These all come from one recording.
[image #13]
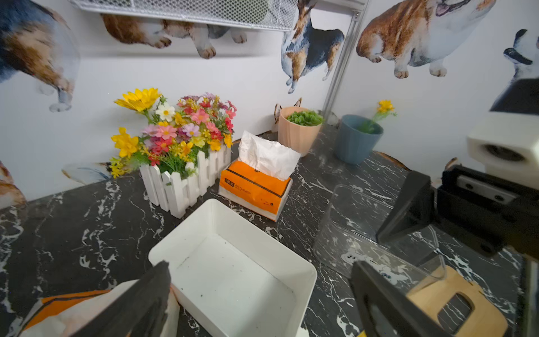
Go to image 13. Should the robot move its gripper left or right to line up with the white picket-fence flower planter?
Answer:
Left.
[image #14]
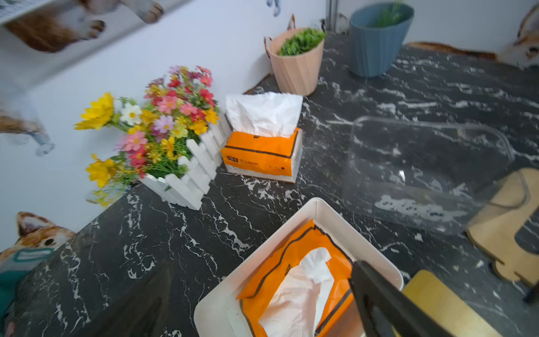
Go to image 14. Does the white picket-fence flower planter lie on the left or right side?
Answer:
Left.
